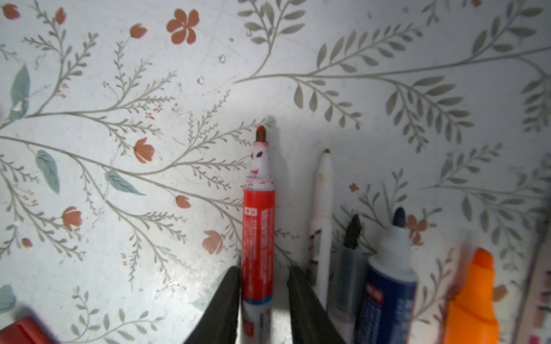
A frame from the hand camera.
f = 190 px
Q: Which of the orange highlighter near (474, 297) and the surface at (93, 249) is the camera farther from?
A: the surface at (93, 249)
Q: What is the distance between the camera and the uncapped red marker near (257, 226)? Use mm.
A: roughly 81 millimetres
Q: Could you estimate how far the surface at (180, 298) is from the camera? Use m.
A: roughly 0.101 metres
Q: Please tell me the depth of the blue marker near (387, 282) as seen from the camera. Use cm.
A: roughly 7.7 centimetres
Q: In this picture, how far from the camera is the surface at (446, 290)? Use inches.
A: roughly 3.6 inches
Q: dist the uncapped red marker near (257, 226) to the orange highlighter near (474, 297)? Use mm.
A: roughly 96 millimetres
